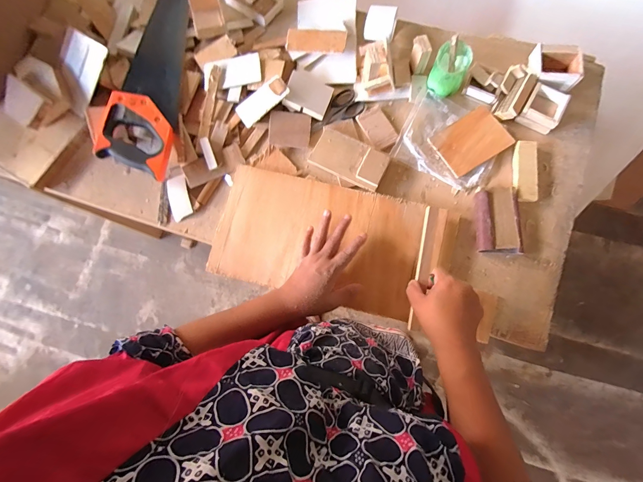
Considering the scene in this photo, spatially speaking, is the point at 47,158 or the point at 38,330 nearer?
the point at 47,158

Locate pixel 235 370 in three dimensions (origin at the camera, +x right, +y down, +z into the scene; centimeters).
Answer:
(-7.5, 11.3, 26.6)

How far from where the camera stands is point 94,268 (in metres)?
1.304

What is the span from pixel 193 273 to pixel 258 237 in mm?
900

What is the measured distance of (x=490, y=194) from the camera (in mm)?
496

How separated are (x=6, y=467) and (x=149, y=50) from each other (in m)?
0.614

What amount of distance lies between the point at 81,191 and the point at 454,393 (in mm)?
664

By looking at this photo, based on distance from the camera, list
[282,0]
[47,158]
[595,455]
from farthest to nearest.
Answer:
[595,455], [282,0], [47,158]

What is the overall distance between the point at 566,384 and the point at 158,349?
1373 millimetres

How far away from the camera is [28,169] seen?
53.6 centimetres

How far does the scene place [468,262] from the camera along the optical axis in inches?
19.40

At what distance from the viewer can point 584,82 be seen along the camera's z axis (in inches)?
21.10

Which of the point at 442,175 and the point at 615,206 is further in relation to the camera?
the point at 615,206

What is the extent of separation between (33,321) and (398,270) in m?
1.606

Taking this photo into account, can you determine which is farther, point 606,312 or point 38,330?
point 38,330

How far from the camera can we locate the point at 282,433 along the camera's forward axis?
217 millimetres

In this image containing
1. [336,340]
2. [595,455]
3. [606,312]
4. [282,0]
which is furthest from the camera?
[606,312]

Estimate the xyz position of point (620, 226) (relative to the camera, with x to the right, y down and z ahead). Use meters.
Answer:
(1.218, -0.059, 1.222)

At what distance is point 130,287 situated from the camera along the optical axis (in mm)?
1304

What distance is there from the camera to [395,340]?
41.0 centimetres

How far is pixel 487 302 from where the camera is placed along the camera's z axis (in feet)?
1.543

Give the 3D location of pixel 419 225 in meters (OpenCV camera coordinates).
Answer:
(0.162, -0.026, 0.503)

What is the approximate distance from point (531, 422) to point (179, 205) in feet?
4.423
